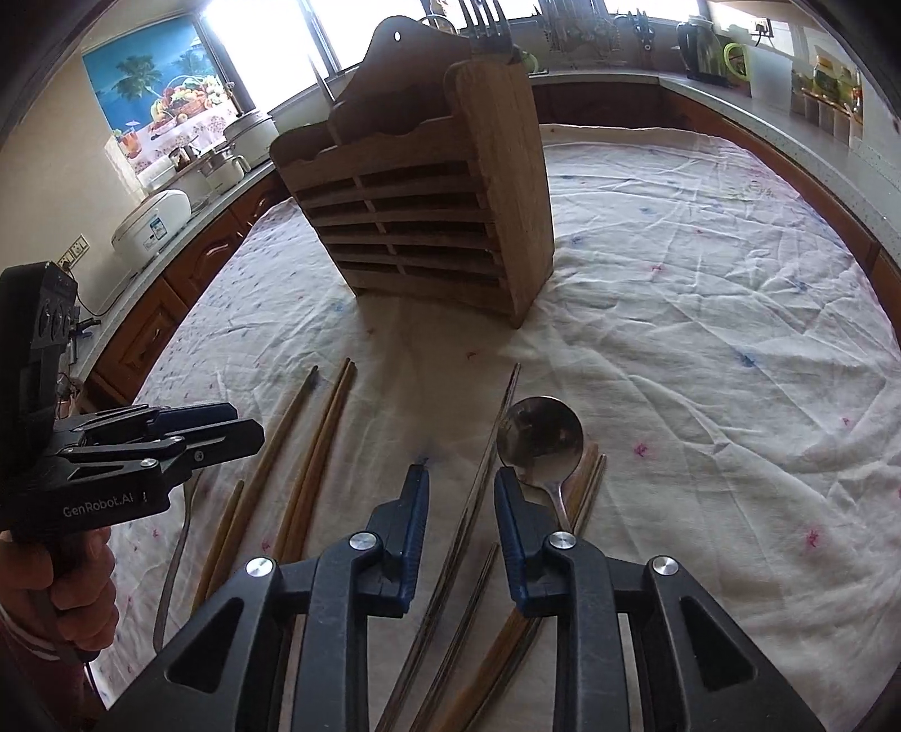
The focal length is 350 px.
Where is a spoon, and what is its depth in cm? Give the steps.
Pixel: (539, 433)
Opposite edges: (499, 456), (576, 466)
Apparent span = sqrt((576 - 499)^2 + (466 - 456)^2) = 78 px
Actual span ≈ 3.1 cm
Distance = focal length * actual span / apparent span = 350 * 3.1 / 78 = 13.9 cm
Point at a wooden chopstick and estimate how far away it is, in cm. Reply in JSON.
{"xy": [483, 476], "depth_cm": 14.4}
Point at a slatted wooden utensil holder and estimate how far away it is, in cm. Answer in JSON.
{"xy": [420, 184], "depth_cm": 13.8}
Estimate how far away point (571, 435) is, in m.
0.132
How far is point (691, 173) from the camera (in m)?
0.247
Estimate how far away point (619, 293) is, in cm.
18.1
